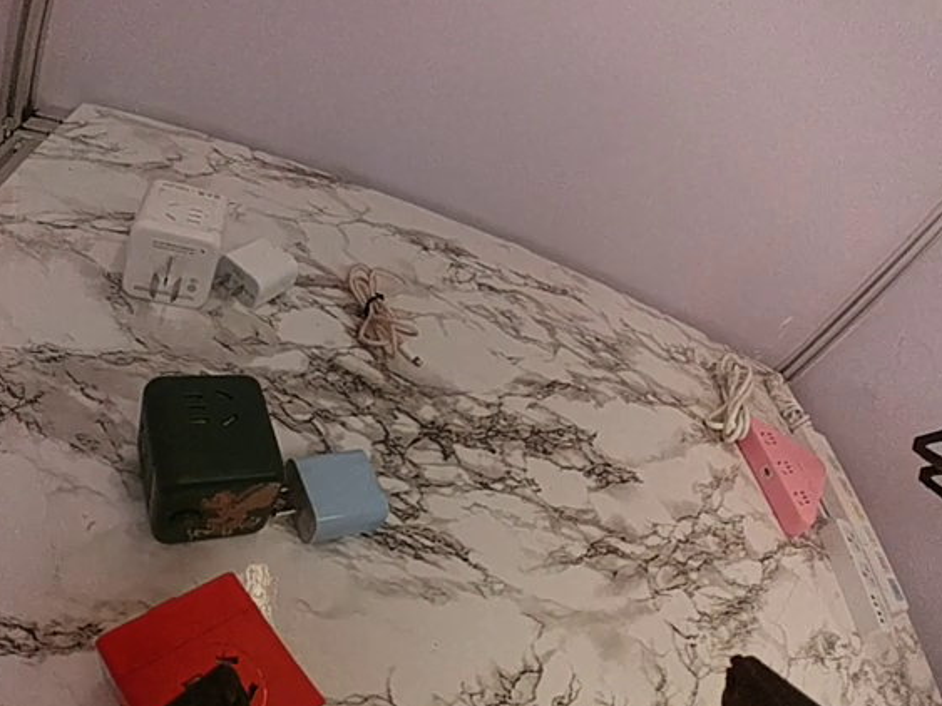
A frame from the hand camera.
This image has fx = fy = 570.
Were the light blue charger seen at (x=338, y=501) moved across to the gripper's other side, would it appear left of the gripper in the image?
no
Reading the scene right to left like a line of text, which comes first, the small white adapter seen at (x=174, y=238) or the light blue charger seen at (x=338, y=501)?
the light blue charger
